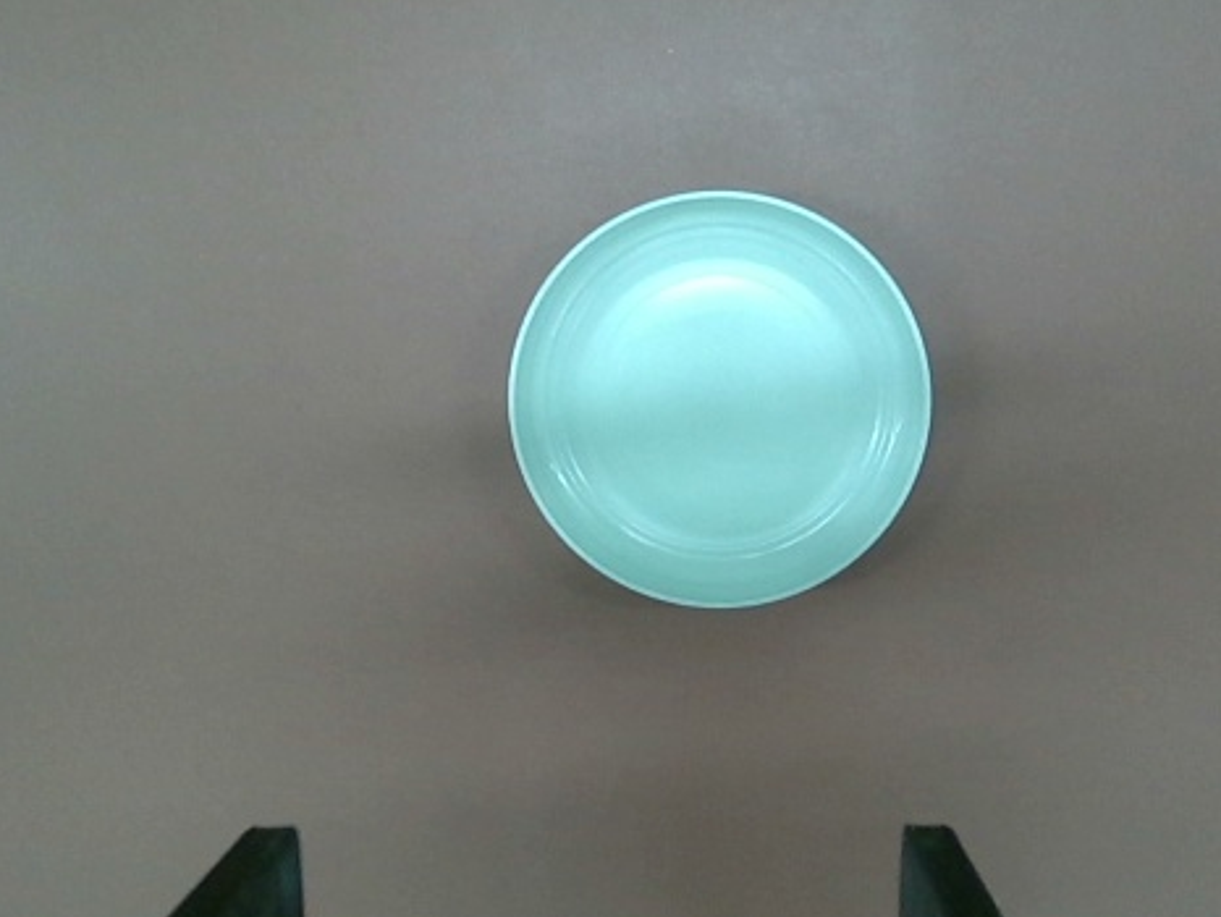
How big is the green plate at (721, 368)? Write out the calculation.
Actual size ≈ 19.7 cm
Edge pixels: (509, 399), (928, 399)
Size in pixels = 928 - 509 = 419 px
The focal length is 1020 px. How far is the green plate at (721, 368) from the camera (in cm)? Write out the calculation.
Depth = focal length · actual size / size in pixels = 1020 · 19.7 / 419 = 48.0 cm
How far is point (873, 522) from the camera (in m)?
0.486
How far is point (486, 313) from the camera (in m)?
0.499
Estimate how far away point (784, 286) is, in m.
0.481
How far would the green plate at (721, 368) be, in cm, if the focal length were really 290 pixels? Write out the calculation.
Depth = focal length · actual size / size in pixels = 290 · 19.7 / 419 = 13.6 cm
